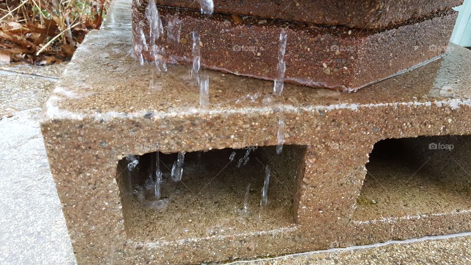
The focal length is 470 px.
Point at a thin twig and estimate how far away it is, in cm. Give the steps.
Pixel: (56, 37)
Edges: (36, 53), (82, 21)
Size in pixels = √((82 − 36)² + (53 − 21)²) = 56 px
Physical size ≈ 8.8 cm
Distance from the camera = focal length × physical size ÷ size in pixels = 470 × 8.8 ÷ 56 = 73.9 cm
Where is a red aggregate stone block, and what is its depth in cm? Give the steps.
Pixel: (301, 46)
Edges: (135, 39), (441, 51)
Size in pixels = √((441 − 135)² + (51 − 39)²) = 306 px
Physical size ≈ 23.5 cm
Distance from the camera = focal length × physical size ÷ size in pixels = 470 × 23.5 ÷ 306 = 36.1 cm
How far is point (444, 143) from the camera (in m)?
0.451
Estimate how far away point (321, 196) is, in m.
0.371
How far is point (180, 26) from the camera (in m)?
0.372
